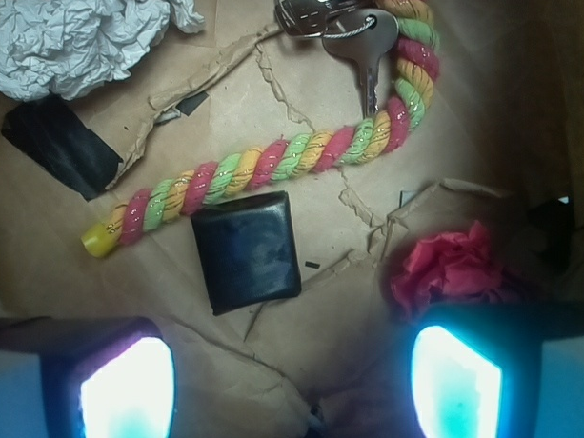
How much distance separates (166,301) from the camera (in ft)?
0.476

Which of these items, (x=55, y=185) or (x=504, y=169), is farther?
(x=504, y=169)

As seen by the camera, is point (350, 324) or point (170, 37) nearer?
point (170, 37)

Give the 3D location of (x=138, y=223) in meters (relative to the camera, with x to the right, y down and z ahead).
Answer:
(-0.065, 0.002, 0.129)

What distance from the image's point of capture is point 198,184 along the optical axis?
0.132m

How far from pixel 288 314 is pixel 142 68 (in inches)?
5.21

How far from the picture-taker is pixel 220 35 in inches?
5.38

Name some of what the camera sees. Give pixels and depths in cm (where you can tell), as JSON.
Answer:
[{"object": "black box", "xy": [245, 250], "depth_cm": 13.1}, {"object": "striped rope", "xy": [273, 165]}]

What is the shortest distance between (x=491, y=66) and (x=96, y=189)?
0.192 meters

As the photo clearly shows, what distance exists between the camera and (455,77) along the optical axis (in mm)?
149

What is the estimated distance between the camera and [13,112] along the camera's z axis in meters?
0.124

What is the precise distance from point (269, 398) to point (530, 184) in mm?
163

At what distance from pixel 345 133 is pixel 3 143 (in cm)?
15.1

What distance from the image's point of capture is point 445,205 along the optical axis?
0.513 ft

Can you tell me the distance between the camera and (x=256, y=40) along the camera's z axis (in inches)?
5.43

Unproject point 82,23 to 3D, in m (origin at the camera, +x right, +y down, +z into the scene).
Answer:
(-0.070, -0.066, 0.096)

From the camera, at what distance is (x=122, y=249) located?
0.139m

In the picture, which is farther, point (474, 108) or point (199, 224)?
point (474, 108)
